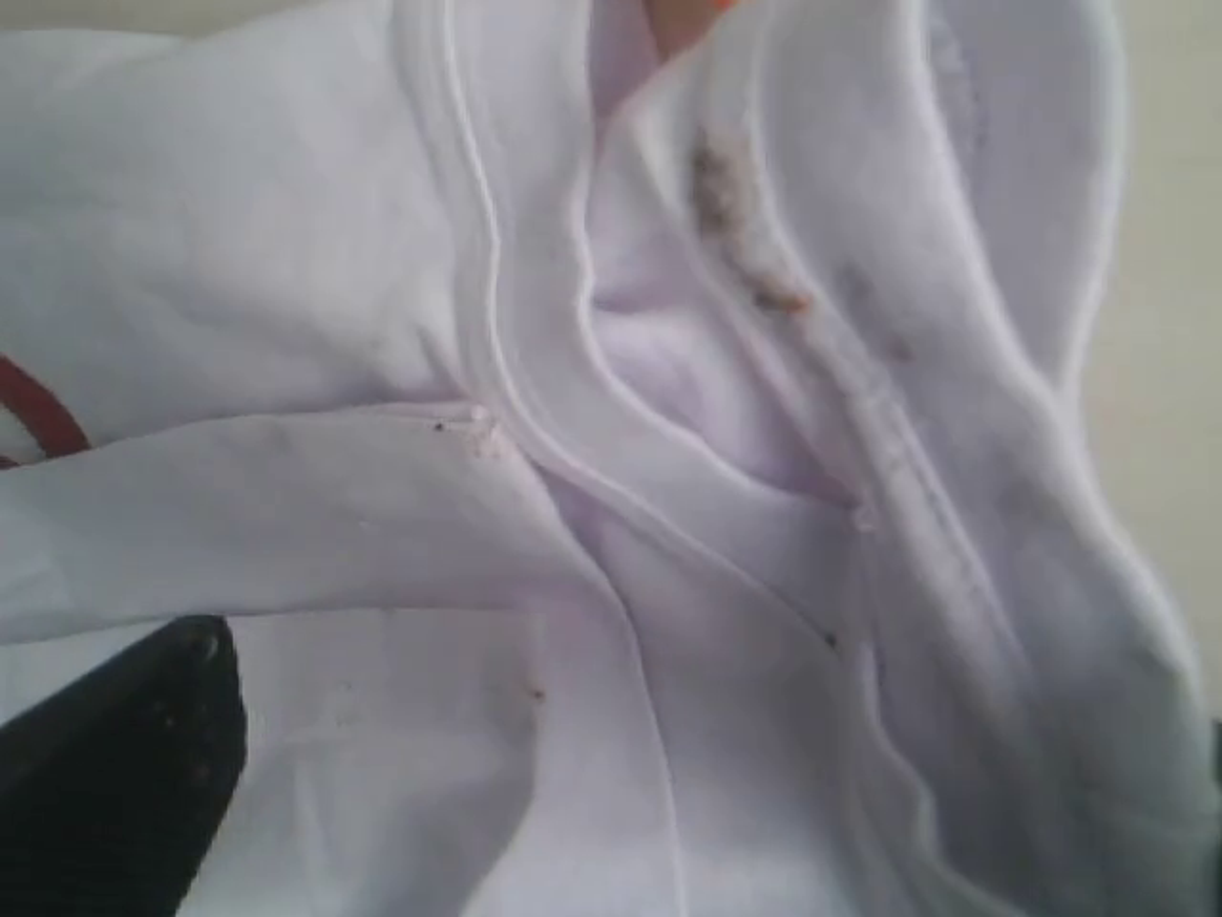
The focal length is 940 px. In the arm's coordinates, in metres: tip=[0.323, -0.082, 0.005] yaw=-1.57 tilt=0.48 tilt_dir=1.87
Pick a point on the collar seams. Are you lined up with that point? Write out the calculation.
Collar seams: pixel (764, 287)
Going straight down, the gripper lands at: (671, 612)
Gap right in the picture ≈ 0.008 m
Gap up in the picture ≈ 0.049 m
Picture right, in the arm's axes = (cos(yaw), sin(yaw)) = (cos(-1.57), sin(-1.57)) = (0.001, -1.000)
Picture up, in the arm's axes = (-sin(yaw), cos(yaw)) = (1.000, 0.001)
Move = gap right × picture right + gap up × picture up = 0.008 × (0.001, -1.000) + 0.049 × (1.000, 0.001) = (0.049, -0.008) m
New position = tip + move = (0.323, -0.082) + (0.049, -0.008) = (0.372, -0.090) m
Distance to move = √(0.049² + (-0.008)²) = 0.050 m
Lined up (within 0.02 m)? 0.050 ≥ 0.02, so no
